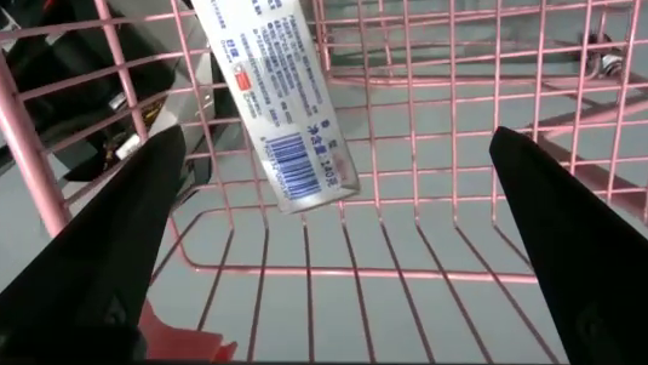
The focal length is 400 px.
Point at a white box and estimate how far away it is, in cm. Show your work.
Pixel: (270, 81)
Edges: (225, 80), (312, 42)
Size in the image = sqrt((312 - 225)**2 + (80 - 42)**2) = 95 px
Real size ~ 4.1 cm
Depth = focal length * real size / size in the image = 400 * 4.1 / 95 = 17.3 cm
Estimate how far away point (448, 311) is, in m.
1.03
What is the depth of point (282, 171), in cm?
18.7
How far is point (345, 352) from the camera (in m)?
1.15
